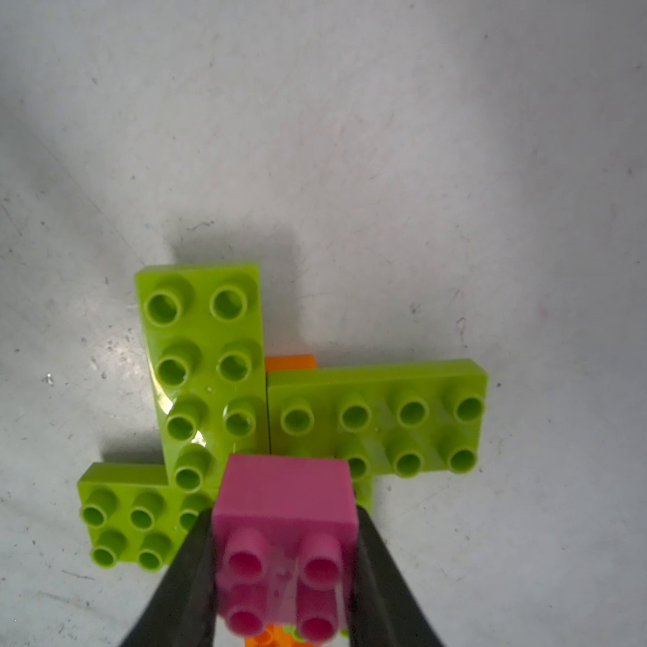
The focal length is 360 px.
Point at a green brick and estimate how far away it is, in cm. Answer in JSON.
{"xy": [136, 513], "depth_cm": 11.4}
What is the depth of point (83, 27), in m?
0.092
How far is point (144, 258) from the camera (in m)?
0.109
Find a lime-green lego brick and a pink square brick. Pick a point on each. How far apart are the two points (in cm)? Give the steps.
Lime-green lego brick: pixel (197, 302), depth ≈ 9.3 cm
Pink square brick: pixel (283, 508), depth ≈ 8.0 cm
Offset in the image plane ≈ 4.9 cm
Depth offset = 9.3 − 8.0 = 1.3 cm
Straight-line distance = √(offset in the image plane² + depth offset²) = √(4.9² + 1.3²) = 5.1 cm
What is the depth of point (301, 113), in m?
0.100
